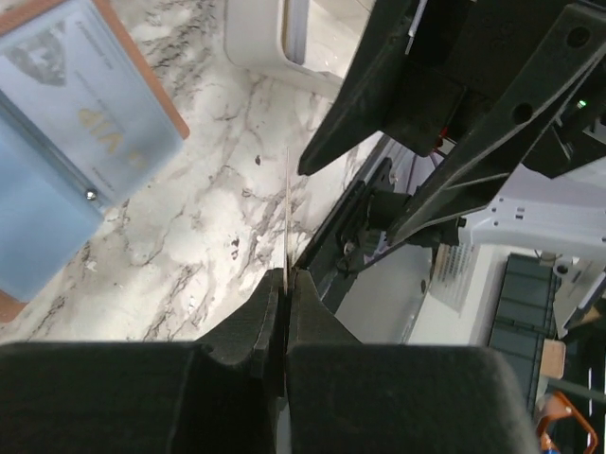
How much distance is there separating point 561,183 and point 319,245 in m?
0.294

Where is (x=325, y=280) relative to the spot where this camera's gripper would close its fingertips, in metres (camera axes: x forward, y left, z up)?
(0.358, -0.033, -0.048)

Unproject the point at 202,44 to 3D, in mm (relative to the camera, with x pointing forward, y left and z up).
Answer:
(270, 76, 137)

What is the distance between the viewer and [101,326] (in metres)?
0.242

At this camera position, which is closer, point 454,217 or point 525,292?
point 454,217

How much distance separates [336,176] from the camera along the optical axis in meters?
0.486

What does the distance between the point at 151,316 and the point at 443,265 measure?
964 millimetres

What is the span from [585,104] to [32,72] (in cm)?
32.4

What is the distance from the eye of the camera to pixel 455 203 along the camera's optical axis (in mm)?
204

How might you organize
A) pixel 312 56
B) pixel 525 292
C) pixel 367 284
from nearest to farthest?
pixel 312 56
pixel 367 284
pixel 525 292

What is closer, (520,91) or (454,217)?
(520,91)

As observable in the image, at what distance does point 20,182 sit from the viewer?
18.0cm

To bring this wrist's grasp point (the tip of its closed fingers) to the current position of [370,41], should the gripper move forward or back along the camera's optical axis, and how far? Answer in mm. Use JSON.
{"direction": "forward", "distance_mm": 41}

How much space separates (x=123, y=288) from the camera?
25.0cm

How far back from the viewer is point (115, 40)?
20.4 cm

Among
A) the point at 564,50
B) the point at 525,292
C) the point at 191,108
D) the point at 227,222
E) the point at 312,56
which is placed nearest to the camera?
the point at 564,50

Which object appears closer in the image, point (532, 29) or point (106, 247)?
point (532, 29)

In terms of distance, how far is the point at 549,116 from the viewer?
6.71 inches

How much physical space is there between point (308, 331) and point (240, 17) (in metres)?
0.262

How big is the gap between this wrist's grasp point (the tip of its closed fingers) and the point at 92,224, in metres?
0.137

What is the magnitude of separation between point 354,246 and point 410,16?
0.389 meters

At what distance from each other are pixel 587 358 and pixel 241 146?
3.204 meters

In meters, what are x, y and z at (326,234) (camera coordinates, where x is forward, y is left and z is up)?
(0.490, -0.026, -0.003)

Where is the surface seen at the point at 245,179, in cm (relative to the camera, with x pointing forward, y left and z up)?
(33.7, 5.5, 4.7)

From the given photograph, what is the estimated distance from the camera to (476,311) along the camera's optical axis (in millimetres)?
2531

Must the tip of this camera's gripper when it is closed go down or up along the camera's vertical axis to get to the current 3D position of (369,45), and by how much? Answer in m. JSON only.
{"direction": "up", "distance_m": 0.115}

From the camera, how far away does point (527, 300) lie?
2.460 m
